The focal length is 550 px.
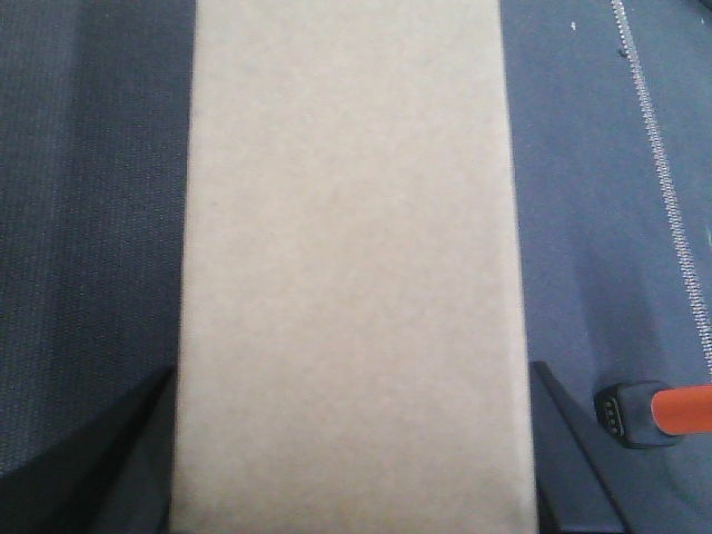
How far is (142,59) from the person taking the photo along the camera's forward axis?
248mm

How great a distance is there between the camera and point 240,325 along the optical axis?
7.4cm

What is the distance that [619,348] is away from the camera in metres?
0.379

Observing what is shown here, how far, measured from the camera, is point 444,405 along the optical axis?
71mm

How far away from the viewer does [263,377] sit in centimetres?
7.2

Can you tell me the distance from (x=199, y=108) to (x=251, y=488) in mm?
53

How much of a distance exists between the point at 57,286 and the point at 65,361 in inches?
1.07

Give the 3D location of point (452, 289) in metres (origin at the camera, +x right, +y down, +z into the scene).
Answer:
(0.014, 0.006, 0.074)

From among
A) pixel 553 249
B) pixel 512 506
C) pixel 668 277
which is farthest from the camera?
pixel 668 277

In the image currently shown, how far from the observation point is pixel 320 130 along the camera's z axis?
8.0cm

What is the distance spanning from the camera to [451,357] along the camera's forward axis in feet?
0.238

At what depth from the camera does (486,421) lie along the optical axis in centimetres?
7.1

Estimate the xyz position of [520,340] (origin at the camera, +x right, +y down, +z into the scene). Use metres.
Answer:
(0.023, 0.013, 0.074)

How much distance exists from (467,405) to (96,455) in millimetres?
48

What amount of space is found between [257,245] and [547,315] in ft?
1.022

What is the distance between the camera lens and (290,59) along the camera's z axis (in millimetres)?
82

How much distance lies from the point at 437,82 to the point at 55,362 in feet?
0.552

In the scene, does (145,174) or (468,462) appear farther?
(145,174)

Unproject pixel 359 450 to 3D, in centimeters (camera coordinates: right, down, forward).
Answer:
(0.2, 2.6, 7.0)

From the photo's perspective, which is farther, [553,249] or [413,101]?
[553,249]

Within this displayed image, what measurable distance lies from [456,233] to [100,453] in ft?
0.180

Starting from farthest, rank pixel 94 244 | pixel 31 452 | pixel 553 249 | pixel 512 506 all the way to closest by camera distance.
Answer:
pixel 553 249, pixel 94 244, pixel 31 452, pixel 512 506
